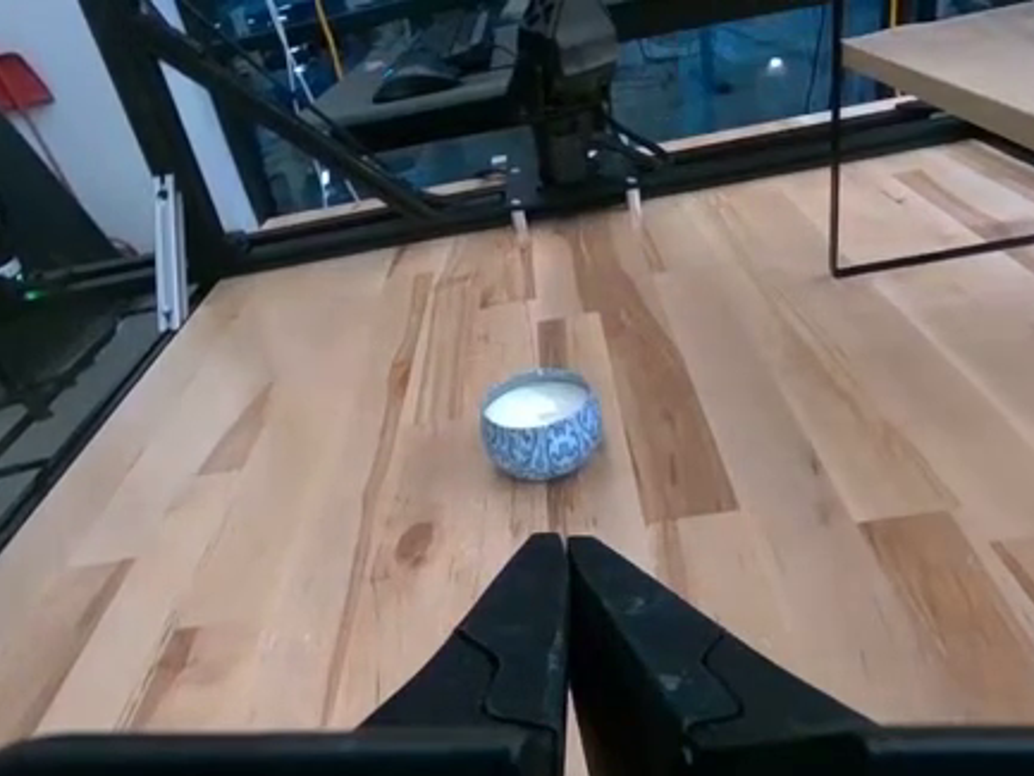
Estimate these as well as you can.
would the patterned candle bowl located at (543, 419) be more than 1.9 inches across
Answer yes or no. yes
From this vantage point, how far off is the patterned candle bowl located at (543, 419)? 15.7 inches
